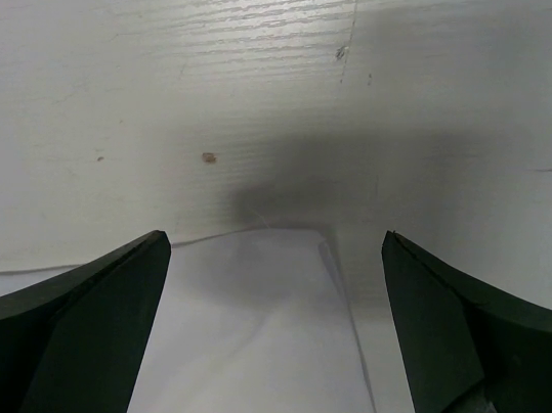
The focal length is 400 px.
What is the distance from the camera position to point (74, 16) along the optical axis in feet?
0.551

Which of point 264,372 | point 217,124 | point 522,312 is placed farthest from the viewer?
point 264,372

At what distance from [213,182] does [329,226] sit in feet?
0.188

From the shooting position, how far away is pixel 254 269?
0.203 m

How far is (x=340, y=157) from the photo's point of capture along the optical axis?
0.171 meters

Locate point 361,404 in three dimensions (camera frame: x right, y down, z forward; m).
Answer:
(0.048, 0.112, 0.227)

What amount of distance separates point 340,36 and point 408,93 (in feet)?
0.113

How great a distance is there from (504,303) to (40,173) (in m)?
0.210

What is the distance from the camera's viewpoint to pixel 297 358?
0.727 ft

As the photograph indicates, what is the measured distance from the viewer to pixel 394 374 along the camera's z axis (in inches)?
8.39

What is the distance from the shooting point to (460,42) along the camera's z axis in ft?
0.469

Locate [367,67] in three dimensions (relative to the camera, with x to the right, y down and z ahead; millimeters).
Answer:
(36, -54, 153)

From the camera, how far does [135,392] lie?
10.25 inches

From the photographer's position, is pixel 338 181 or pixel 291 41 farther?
pixel 338 181

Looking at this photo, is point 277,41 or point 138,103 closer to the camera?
point 277,41

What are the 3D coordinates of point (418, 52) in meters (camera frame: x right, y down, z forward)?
(0.054, -0.058, 0.147)

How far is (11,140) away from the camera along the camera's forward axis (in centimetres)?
20.0

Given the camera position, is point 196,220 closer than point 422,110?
No

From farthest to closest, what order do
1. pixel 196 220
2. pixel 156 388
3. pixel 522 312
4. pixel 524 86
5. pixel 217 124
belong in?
1. pixel 156 388
2. pixel 196 220
3. pixel 217 124
4. pixel 524 86
5. pixel 522 312

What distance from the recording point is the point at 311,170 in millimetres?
176

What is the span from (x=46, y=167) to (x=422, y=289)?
0.186m

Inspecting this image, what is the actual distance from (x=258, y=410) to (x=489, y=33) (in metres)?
0.232

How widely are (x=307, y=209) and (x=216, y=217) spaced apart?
0.147ft
